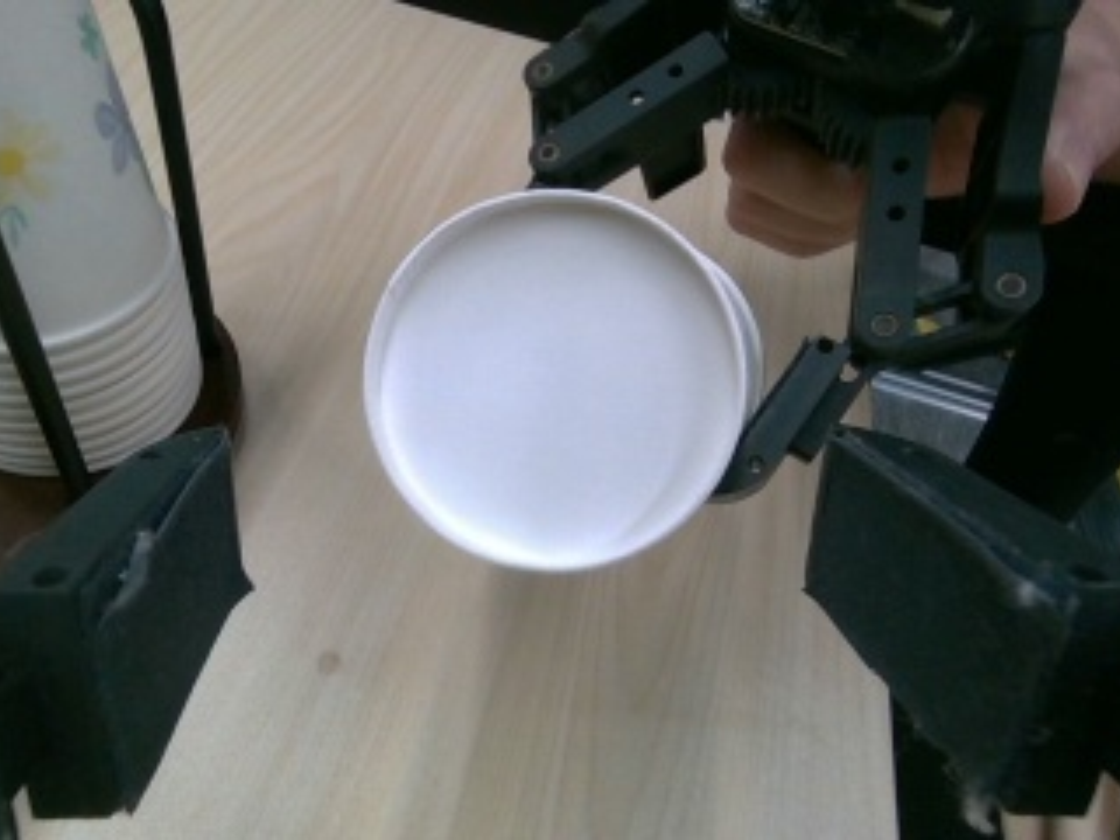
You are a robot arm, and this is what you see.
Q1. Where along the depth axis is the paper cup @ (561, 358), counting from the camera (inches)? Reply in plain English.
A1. In camera coordinates, the paper cup @ (561, 358) has a depth of 4.3 in.

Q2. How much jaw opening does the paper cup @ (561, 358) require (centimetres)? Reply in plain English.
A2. To fit around the paper cup @ (561, 358), the fingers should spread 5.3 cm.

